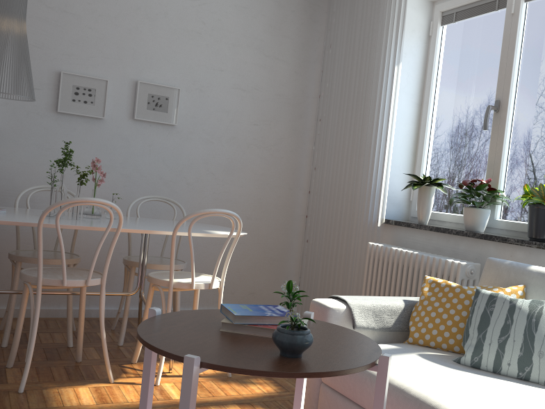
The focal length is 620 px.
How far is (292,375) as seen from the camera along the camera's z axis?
50.2 inches

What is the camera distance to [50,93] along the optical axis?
4.26m

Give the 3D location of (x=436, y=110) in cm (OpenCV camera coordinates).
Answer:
(111, -63, 414)

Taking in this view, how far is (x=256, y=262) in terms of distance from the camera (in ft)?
16.4

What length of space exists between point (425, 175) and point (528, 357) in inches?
85.2

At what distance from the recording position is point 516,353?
85.6 inches

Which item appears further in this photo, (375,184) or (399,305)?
(375,184)

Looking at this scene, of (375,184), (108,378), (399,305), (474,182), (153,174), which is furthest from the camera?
(153,174)

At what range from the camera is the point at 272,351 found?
1425mm

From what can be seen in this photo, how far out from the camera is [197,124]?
15.5 feet

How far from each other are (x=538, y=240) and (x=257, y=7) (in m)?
2.91

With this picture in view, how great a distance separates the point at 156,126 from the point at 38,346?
1.75m

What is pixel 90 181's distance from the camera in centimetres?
441

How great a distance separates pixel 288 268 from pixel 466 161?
1870mm

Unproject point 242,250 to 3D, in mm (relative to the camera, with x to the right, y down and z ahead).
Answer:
(-240, 370, 4933)

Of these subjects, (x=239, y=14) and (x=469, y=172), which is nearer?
(x=469, y=172)

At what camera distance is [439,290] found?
8.66ft

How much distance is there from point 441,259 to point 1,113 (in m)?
2.96

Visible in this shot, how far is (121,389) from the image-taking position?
302 cm

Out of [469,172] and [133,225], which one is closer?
[133,225]

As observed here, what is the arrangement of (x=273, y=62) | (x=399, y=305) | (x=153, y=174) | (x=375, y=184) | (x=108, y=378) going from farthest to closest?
(x=273, y=62)
(x=153, y=174)
(x=375, y=184)
(x=108, y=378)
(x=399, y=305)

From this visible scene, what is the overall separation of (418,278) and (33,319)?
2044 mm

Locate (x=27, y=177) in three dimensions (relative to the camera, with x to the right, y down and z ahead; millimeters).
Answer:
(-1641, -178, 4237)
